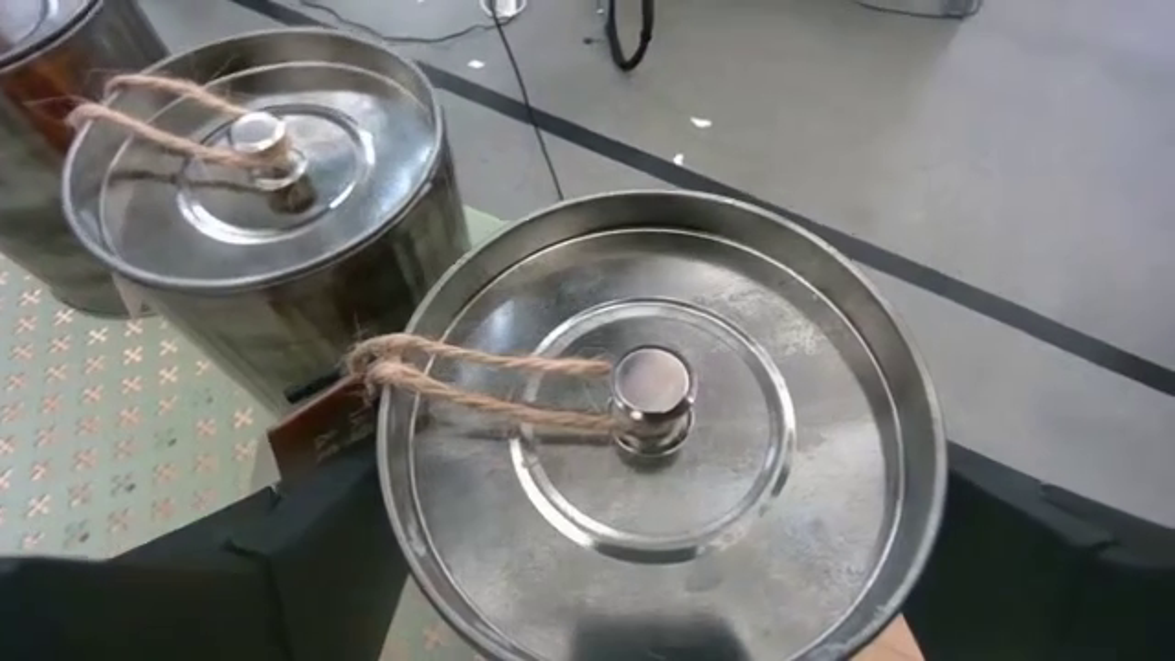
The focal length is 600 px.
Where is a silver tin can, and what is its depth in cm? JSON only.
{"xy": [276, 278], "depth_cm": 10.6}
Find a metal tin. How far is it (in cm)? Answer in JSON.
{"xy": [720, 538], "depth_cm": 8.7}
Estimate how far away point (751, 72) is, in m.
1.707
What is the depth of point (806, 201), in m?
1.453
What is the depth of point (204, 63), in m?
0.134
